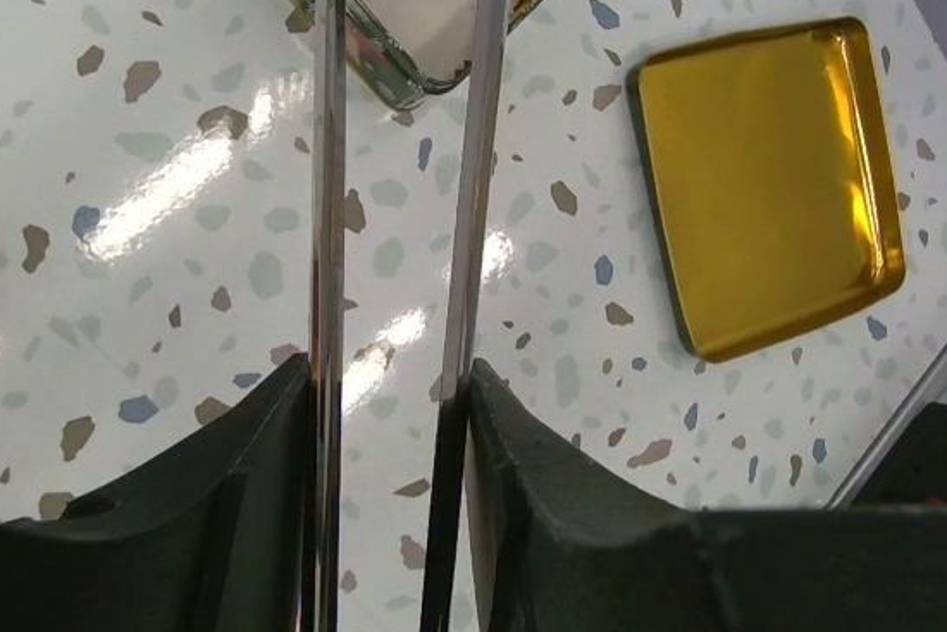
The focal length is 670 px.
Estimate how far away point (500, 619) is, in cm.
8.4
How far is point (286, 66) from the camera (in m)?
0.306
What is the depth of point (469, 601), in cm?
34.1
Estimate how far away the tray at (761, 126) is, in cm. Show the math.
Actual size ≈ 18.0 cm
Edges: (742, 35), (804, 332)
Size in pixels = sqrt((804 - 742)^2 + (332 - 35)^2) = 303 px
Distance from the camera = focal length * actual size / size in pixels = 670 * 18.0 / 303 = 39.8 cm
